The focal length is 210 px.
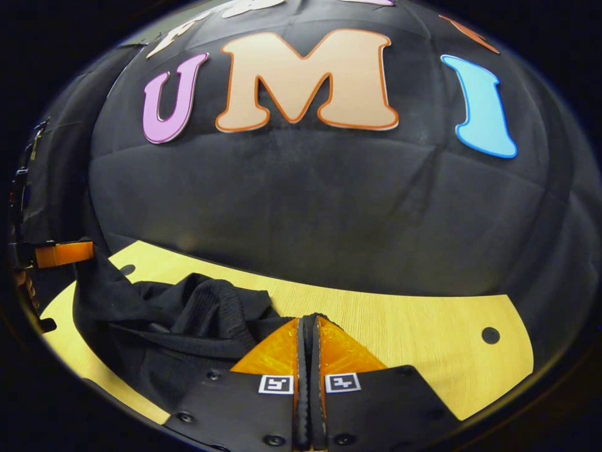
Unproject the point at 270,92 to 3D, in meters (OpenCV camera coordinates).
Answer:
(-0.062, -0.313, 0.338)

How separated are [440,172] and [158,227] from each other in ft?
2.452

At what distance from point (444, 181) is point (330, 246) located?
0.294 m

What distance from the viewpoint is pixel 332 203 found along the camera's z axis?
0.409 m

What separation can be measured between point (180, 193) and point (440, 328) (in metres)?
0.674

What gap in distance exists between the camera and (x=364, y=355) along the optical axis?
3.10 inches

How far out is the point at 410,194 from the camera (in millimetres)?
365

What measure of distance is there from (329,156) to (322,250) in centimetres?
22.6

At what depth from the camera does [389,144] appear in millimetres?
342

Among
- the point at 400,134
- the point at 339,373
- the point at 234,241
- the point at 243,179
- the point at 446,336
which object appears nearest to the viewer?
the point at 339,373

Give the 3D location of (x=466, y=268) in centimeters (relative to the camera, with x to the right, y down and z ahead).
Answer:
(40.8, 10.5, 37.7)

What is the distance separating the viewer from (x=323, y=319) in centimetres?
12.6

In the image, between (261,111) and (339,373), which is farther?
(261,111)

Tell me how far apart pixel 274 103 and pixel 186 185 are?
1.001 ft

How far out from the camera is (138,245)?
538 millimetres

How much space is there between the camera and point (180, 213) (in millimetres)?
494

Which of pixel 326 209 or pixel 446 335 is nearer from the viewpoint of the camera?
pixel 446 335

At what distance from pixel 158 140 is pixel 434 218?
0.721 metres

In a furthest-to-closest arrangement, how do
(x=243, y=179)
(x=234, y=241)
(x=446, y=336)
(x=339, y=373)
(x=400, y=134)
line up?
(x=234, y=241), (x=243, y=179), (x=400, y=134), (x=446, y=336), (x=339, y=373)

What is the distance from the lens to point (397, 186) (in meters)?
0.366

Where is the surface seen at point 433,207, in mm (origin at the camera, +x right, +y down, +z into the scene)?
(268, -50, 361)

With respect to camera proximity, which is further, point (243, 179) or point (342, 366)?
point (243, 179)

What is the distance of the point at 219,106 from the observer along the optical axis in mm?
371
